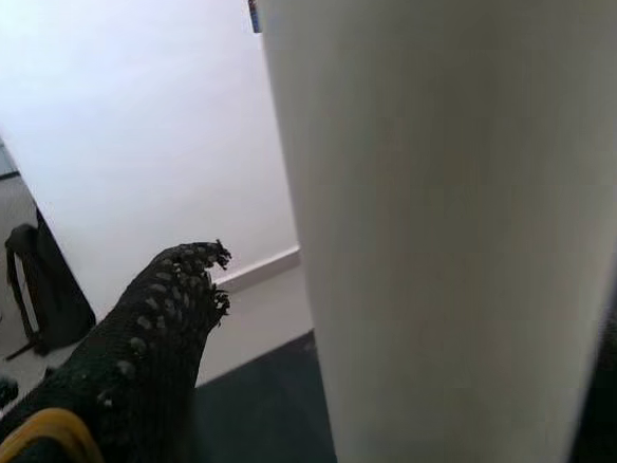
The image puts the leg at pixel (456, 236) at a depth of 3.9cm.
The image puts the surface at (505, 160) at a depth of 3.5cm.
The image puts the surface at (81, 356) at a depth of 6.5cm.
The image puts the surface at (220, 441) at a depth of 26.4cm.
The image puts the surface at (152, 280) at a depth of 8.1cm.
